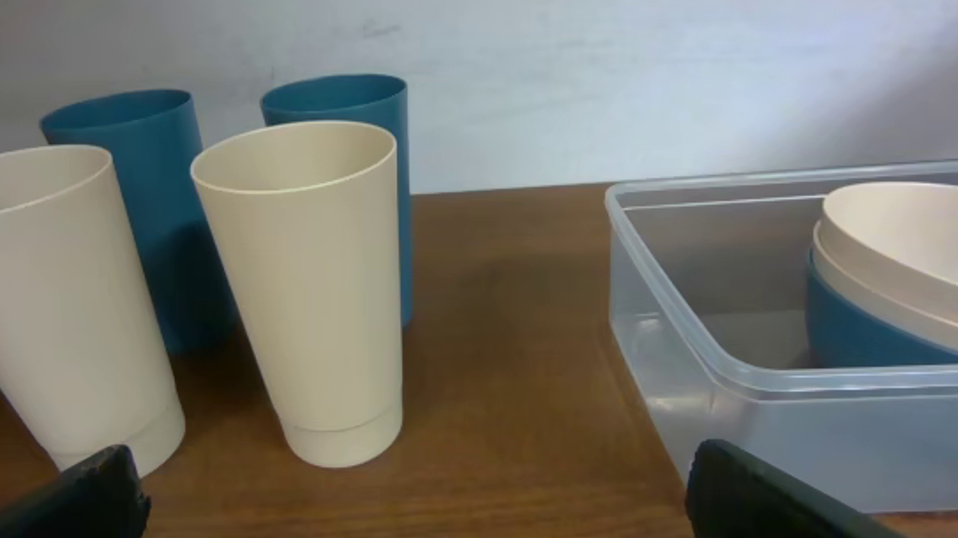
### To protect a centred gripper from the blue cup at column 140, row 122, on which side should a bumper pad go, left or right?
left

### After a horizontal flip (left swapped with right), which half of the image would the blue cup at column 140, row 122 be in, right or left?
right

